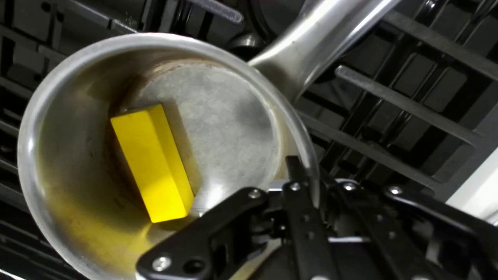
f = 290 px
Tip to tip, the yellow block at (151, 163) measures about 8 cm.
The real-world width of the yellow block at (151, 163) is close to 4 cm.
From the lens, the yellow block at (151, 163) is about 20 cm away.
